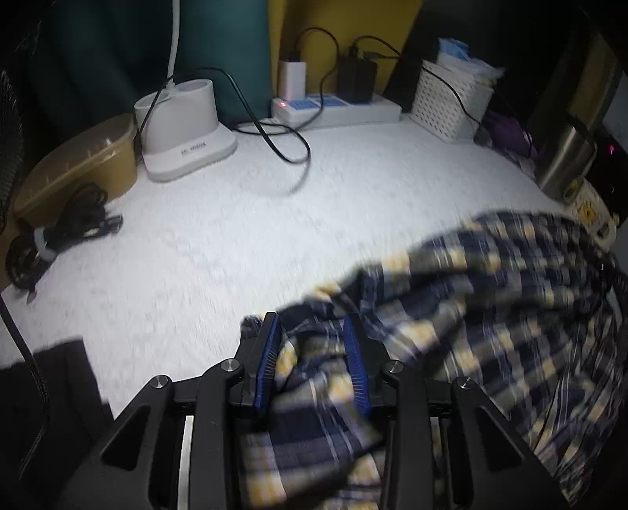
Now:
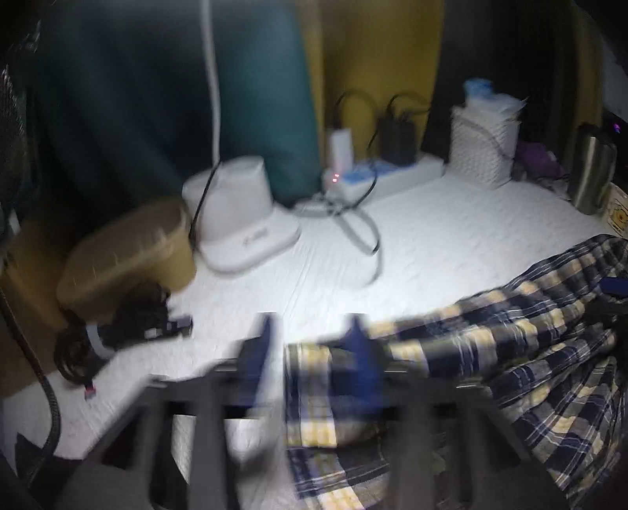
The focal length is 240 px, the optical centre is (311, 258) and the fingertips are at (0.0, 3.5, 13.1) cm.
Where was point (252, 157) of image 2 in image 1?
[203, 79]
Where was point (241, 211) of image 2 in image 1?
[185, 125]
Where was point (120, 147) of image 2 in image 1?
[87, 71]
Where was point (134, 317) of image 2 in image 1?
[74, 218]
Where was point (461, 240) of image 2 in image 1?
[398, 174]
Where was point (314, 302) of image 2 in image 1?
[231, 205]
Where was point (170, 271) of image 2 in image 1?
[111, 175]
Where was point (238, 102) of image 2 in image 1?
[196, 30]
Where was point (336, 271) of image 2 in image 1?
[258, 181]
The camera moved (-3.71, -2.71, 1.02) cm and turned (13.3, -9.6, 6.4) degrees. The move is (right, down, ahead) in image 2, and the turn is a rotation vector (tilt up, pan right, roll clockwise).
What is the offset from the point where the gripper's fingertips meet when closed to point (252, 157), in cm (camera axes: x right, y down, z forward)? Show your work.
In image 1: (203, 79)
Lens distortion: too large to triangulate
Depth by eye ≈ 24.6 cm
Right of the camera ≈ -6.6 cm
Down from the camera ≈ -11.4 cm
From the fingertips = (right, down, depth) − fingertips = (-6.6, -11.4, 24.6) − (0.0, 3.5, 13.1) = (-6.6, -14.9, 11.5) cm
Is that point where the fingertips would close? no
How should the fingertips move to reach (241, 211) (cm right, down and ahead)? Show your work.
In image 1: (185, 125)
Lens distortion: too large to triangulate
Depth by eye ≈ 24.1 cm
Right of the camera ≈ -7.4 cm
Down from the camera ≈ -4.9 cm
From the fingertips = (right, down, depth) − fingertips = (-7.4, -4.9, 24.1) − (0.0, 3.5, 13.1) = (-7.4, -8.4, 11.0) cm
Is that point where the fingertips would close? no
